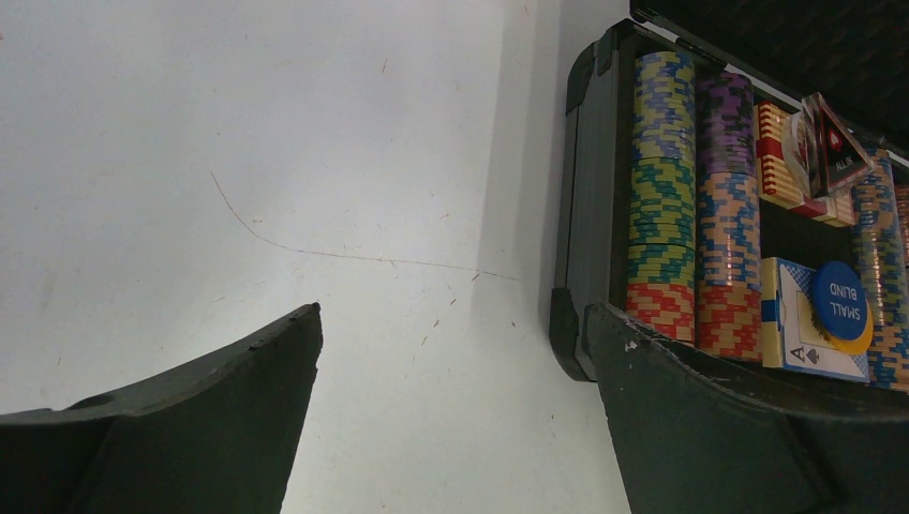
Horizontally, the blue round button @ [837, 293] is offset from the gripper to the right.
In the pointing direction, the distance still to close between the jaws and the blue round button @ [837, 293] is 8.1 cm.
